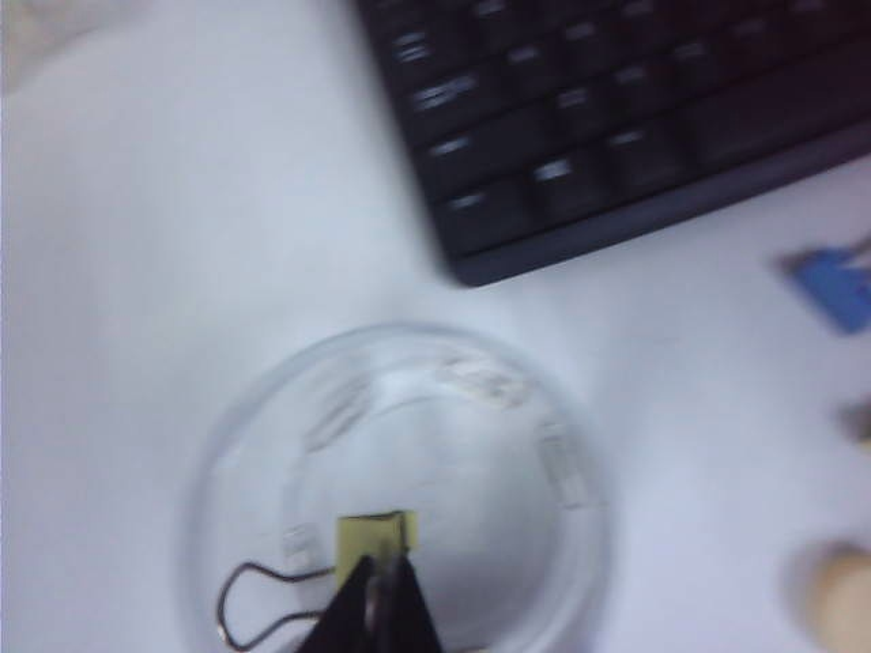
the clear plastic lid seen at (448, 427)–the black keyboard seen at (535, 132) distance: 99 millimetres
